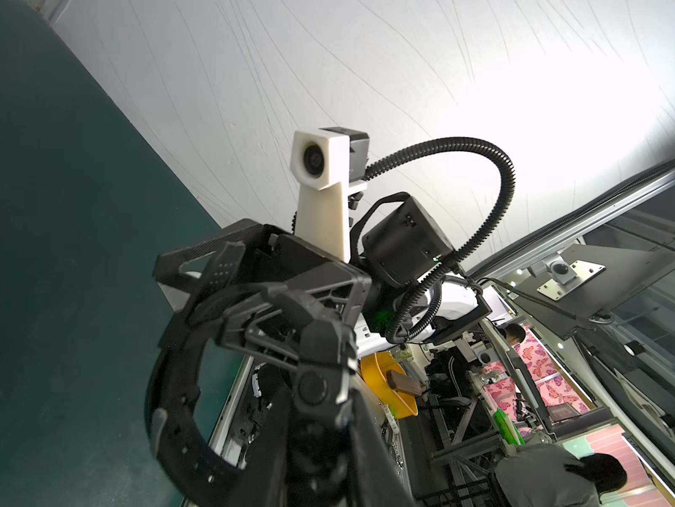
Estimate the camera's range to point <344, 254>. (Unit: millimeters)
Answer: 201 mm
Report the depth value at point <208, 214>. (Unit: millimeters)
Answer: 614 mm
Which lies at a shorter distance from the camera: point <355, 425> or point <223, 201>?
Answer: point <355, 425>
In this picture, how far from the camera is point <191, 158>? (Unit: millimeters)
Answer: 621 mm
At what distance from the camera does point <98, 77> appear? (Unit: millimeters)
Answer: 547 mm
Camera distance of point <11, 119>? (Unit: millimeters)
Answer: 334 mm
